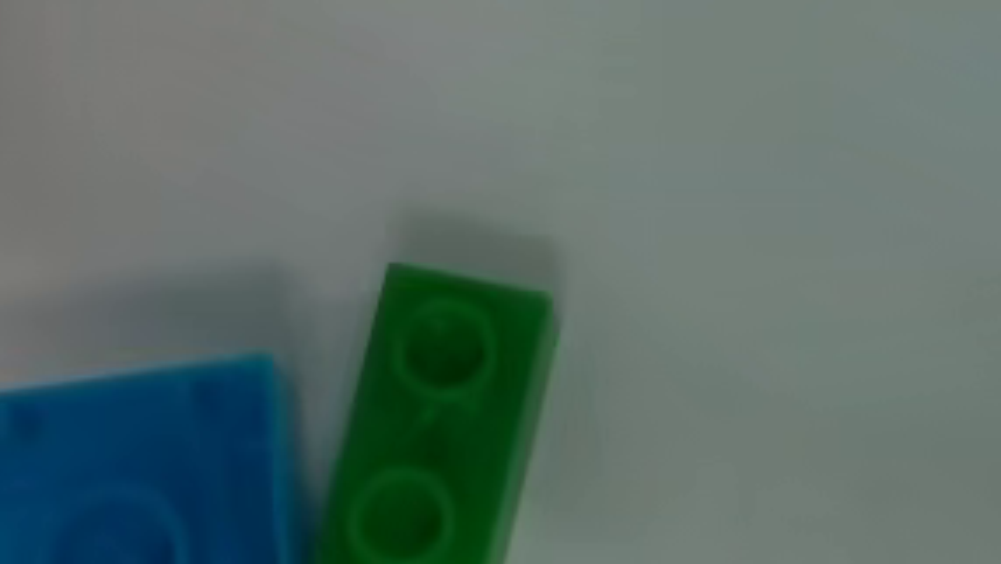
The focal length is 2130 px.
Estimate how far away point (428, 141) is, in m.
0.205
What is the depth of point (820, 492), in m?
0.199
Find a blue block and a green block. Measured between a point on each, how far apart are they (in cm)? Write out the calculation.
Blue block: pixel (113, 523), depth ≈ 18.9 cm
Green block: pixel (432, 464), depth ≈ 19.1 cm
Gap across the image ≈ 2.8 cm
Depth gap = 19.1 - 18.9 = 0.2 cm
Straight-line distance = sqrt(gap across the image^2 + depth gap^2) = sqrt(2.8^2 + 0.2^2) = 2.8 cm
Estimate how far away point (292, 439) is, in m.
0.199
